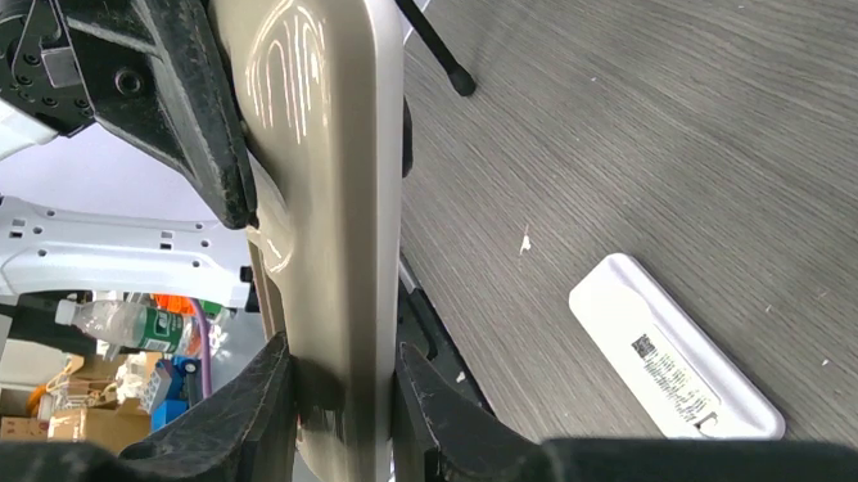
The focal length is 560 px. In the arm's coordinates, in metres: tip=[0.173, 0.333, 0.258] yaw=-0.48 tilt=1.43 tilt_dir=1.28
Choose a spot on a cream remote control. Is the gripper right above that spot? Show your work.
Cream remote control: at (700, 399)
Going straight down, the gripper lands at: (736, 439)
Offset right in the image ≈ -0.004 m
Offset up in the image ≈ 0.018 m
Image right, in the arm's axes = (cos(yaw), sin(yaw)) = (cos(-0.48), sin(-0.48)) = (0.887, -0.462)
Image up, in the arm's axes = (-sin(yaw), cos(yaw)) = (0.462, 0.887)
Move = offset right * image right + offset up * image up = -0.004 * (0.887, -0.462) + 0.018 * (0.462, 0.887) = (0.005, 0.018) m
Target = tip + move = (0.173, 0.333) + (0.005, 0.018) = (0.178, 0.351) m
Length of the move = sqrt(0.005^2 + 0.018^2) = 0.019 m
Lined up (within 0.02 m)? 0.019 < 0.02, so yes
